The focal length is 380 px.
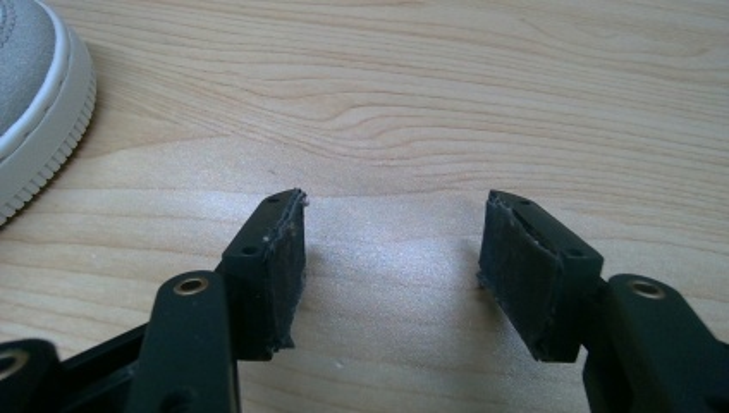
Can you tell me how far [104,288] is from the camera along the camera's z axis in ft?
0.34

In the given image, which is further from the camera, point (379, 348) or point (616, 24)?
point (616, 24)

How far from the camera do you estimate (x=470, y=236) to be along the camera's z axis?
0.11 metres

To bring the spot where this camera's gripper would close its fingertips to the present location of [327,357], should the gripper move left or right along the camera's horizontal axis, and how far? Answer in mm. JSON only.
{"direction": "left", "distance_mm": 18}

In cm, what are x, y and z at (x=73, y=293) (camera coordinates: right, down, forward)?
(-8.1, 2.4, 10.3)

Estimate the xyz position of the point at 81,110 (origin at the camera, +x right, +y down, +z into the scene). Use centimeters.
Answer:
(-9.5, -3.2, 12.5)

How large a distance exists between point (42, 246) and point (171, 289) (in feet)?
0.26

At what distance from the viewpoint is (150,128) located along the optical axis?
133 mm

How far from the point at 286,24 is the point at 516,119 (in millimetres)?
104

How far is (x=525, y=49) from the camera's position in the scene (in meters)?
0.15

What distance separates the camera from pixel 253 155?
5.00 inches

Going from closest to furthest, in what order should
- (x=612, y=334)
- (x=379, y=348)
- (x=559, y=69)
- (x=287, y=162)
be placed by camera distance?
(x=612, y=334)
(x=379, y=348)
(x=287, y=162)
(x=559, y=69)

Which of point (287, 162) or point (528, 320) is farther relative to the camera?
point (287, 162)

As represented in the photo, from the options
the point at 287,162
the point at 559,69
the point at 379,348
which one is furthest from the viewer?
the point at 559,69

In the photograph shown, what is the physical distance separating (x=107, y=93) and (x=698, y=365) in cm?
18.0

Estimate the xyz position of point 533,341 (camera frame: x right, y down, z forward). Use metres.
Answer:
(0.033, 0.027, 0.073)

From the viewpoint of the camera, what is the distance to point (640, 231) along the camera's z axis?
0.376 ft

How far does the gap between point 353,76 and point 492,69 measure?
56mm

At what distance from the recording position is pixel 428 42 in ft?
0.51

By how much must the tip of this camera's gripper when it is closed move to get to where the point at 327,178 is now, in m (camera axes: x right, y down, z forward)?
(-0.021, -0.016, 0.010)

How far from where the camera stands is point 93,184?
0.12 meters

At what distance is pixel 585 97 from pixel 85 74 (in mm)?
181

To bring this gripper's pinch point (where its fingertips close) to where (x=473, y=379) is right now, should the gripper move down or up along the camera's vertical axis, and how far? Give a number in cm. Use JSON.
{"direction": "down", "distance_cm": 3.7}

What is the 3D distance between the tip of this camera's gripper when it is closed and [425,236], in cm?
1.0

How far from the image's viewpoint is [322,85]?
0.472 feet

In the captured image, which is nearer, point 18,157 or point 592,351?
point 592,351

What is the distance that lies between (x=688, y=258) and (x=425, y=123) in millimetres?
91
